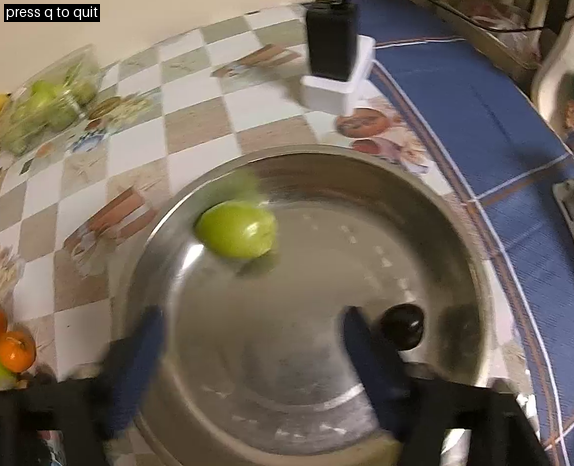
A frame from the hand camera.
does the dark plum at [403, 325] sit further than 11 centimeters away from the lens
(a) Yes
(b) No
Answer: a
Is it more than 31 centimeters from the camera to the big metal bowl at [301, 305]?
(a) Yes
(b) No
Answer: b
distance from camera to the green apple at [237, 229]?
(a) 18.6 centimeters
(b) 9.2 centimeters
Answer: a
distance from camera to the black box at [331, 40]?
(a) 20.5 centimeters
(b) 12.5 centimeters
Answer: a
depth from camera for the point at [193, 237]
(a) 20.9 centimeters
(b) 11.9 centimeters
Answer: a
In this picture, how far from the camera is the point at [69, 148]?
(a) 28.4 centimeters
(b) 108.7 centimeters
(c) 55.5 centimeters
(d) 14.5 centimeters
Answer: a
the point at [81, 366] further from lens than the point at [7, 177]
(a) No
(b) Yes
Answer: a
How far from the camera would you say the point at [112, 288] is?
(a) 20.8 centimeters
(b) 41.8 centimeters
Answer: a
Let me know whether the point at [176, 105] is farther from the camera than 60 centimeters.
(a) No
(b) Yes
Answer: a
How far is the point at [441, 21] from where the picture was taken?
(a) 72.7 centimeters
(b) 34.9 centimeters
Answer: b
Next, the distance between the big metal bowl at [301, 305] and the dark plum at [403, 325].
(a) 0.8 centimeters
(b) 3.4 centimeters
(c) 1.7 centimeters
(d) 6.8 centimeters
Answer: d
